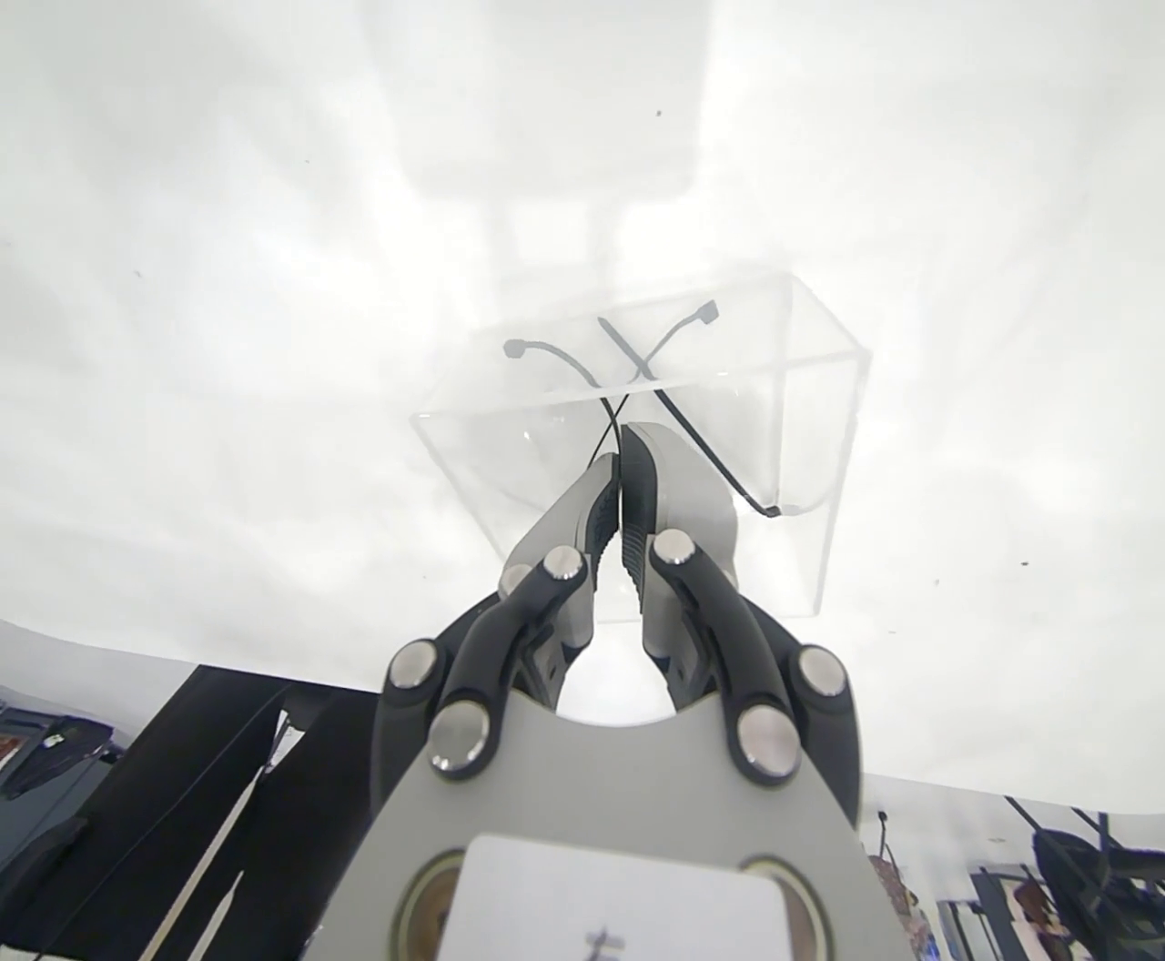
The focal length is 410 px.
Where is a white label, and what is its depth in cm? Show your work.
Location: (528, 899)
Edges: (454, 897), (782, 897)
Size in the image = 782 - 454 = 328 px
Physical size: about 3.6 cm
Distance from the camera = focal length * physical size / size in the image = 410 * 3.6 / 328 = 4.5 cm
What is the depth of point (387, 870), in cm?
4.8
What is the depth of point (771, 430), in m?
0.13
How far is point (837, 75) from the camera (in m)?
0.08
